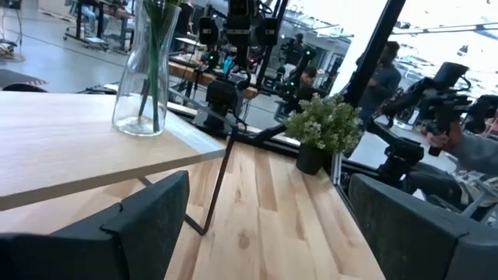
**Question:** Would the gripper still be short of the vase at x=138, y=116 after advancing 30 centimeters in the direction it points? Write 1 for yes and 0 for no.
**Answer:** 0

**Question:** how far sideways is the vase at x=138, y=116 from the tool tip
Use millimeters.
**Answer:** 135 millimeters to the left

